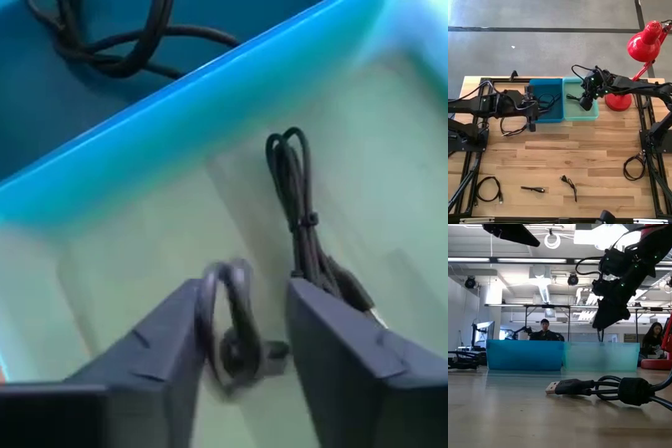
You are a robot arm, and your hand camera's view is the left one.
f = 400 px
would 7 inches of forward travel leave the gripper short of the pale green bin at [428, 249] Answer: No.
Left or right of the claw is the pale green bin at [428, 249]? Answer: right
